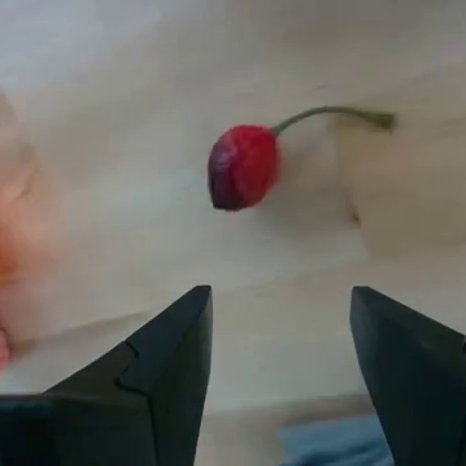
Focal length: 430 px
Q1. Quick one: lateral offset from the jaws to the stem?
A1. Compared with the fingertips, the stem sits off to the side by 2 cm to the right.

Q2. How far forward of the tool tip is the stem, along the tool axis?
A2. The stem lies ahead of the gripper tips, along the gripper axis, by 2 cm.

